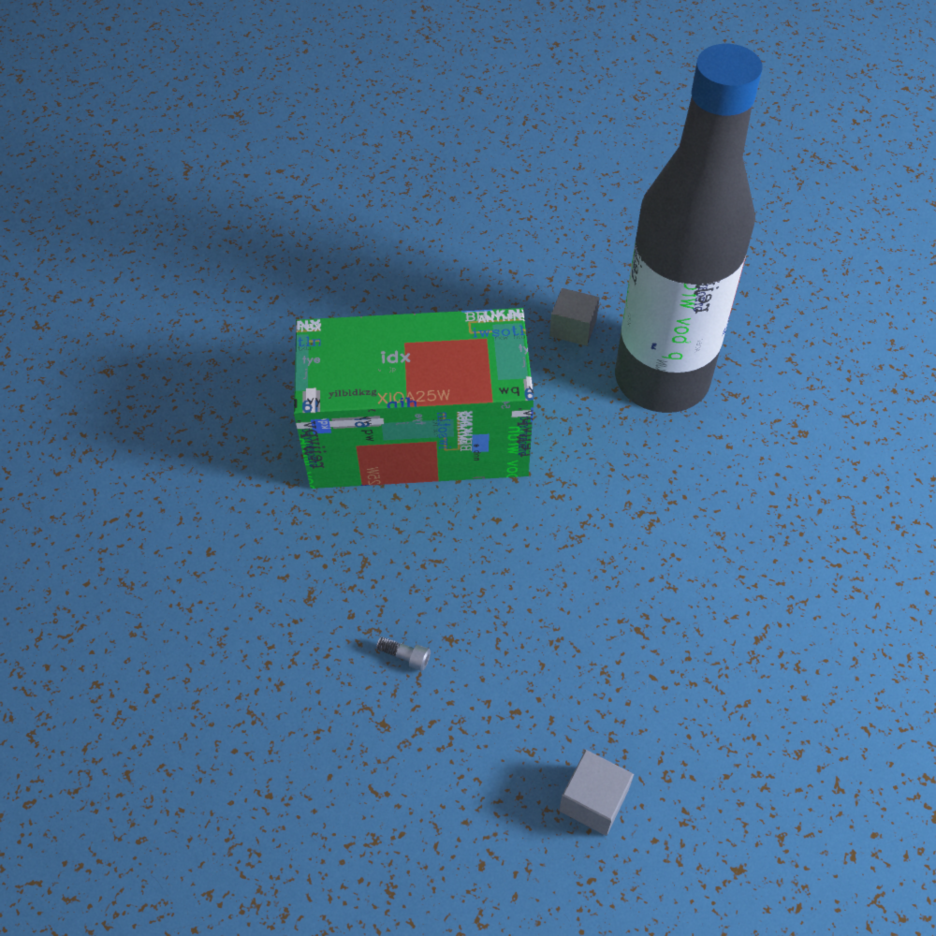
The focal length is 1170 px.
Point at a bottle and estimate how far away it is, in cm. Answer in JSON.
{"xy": [692, 241], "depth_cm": 59.7}
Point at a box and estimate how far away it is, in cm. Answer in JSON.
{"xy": [414, 397], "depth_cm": 62.8}
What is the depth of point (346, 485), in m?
0.685
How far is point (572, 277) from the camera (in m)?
0.777
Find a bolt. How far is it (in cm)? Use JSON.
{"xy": [405, 652], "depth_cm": 61.8}
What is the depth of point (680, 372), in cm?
68.2
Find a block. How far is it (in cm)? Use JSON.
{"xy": [595, 792], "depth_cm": 56.0}
